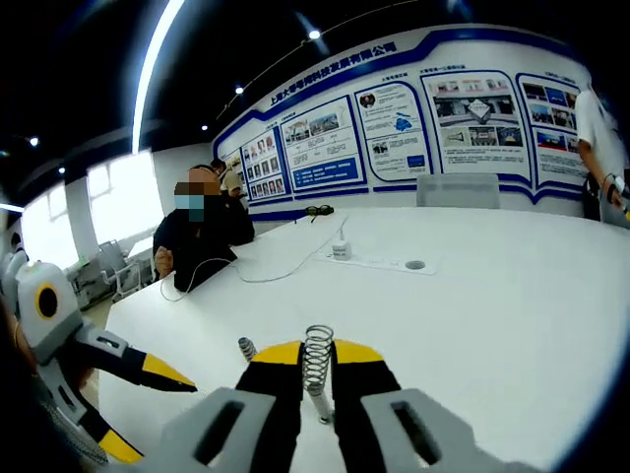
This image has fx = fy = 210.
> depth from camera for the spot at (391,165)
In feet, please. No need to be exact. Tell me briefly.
The estimated depth of the spot at (391,165) from the camera is 6 ft.
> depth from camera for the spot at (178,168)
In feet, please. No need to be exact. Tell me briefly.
The estimated depth of the spot at (178,168) from the camera is 12 ft.
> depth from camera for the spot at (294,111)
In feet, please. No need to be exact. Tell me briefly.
The estimated depth of the spot at (294,111) from the camera is 8 ft.
